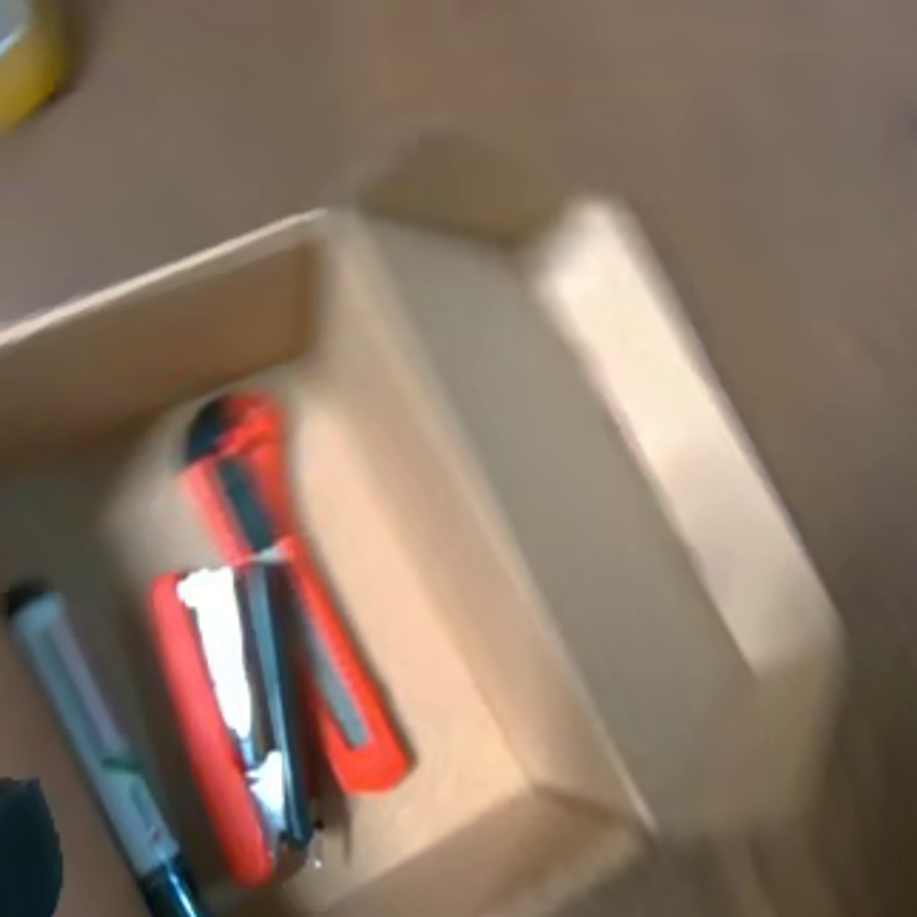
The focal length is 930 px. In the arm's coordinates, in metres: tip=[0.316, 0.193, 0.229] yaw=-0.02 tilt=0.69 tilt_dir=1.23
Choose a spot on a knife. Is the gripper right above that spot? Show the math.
Knife: at (331, 684)
Going straight down, the gripper lands at: (331, 753)
Error right in the image ≈ -0.001 m
Error up in the image ≈ 0.024 m
Image right, in the arm's axes = (cos(yaw), sin(yaw)) = (cos(-0.02), sin(-0.02)) = (1.000, -0.020)
Image up, in the arm's axes = (-sin(yaw), cos(yaw)) = (0.020, 1.000)
Move = error right · image right + error up · image up = -0.001 · (1.000, -0.020) + 0.024 · (0.020, 1.000) = (-0.001, 0.024) m
Target = tip + move = (0.316, 0.193) + (-0.001, 0.024) = (0.315, 0.217) m
Length of the move = √((-0.001)² + 0.024²) = 0.024 m
Lined up (within 0.02 m)? 0.024 ≥ 0.02, so no
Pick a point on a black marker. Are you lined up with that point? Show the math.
Black marker: at (89, 747)
Going straight down, the gripper lands at: (331, 753)
Error right in the image ≈ -0.078 m
Error up in the image ≈ 0.002 m
Image right, in the arm's axes = (cos(yaw), sin(yaw)) = (cos(-0.02), sin(-0.02)) = (1.000, -0.020)
Image up, in the arm's axes = (-sin(yaw), cos(yaw)) = (0.020, 1.000)
Move = error right · image right + error up · image up = -0.078 · (1.000, -0.020) + 0.002 · (0.020, 1.000) = (-0.078, 0.004) m
Target = tip + move = (0.316, 0.193) + (-0.078, 0.004) = (0.238, 0.197) m
Length of the move = √((-0.078)² + 0.004²) = 0.078 m
Lined up (within 0.02 m)? 0.078 ≥ 0.02, so no
